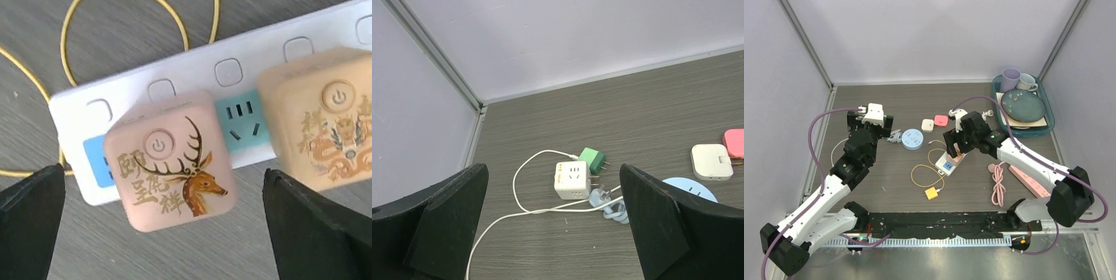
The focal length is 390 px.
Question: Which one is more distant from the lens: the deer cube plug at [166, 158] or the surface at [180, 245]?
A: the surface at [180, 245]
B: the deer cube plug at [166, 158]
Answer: A

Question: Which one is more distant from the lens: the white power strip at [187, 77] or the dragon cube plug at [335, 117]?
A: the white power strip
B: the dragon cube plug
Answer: A

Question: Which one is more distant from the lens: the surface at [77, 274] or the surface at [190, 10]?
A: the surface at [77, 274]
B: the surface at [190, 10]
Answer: A

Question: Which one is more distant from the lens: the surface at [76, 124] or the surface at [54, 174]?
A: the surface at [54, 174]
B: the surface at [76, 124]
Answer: B

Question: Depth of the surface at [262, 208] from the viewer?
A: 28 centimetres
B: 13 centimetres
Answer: A

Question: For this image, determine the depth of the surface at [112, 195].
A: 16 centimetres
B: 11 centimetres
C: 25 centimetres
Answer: C

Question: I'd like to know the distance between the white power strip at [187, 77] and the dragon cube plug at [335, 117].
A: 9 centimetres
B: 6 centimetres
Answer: A

